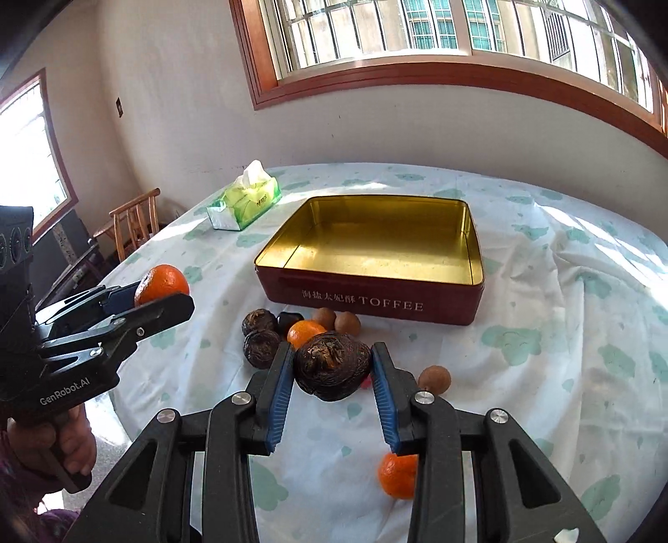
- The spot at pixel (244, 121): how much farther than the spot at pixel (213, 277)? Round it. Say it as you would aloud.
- twenty-one inches
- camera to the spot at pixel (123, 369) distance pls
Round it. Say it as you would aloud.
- nine inches
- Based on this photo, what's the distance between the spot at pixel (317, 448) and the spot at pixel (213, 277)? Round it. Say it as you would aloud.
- eleven inches
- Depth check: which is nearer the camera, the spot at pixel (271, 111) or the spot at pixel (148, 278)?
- the spot at pixel (148, 278)
